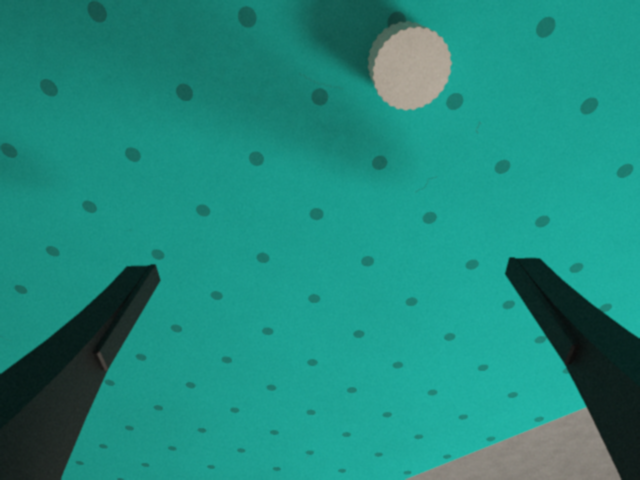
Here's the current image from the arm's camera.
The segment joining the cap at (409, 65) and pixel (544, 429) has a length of 1.948m.
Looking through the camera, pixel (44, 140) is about 0.126m away.
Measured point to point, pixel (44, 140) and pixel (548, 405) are 0.250m apart.
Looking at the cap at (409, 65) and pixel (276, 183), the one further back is pixel (276, 183).
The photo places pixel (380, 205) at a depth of 0.138m.
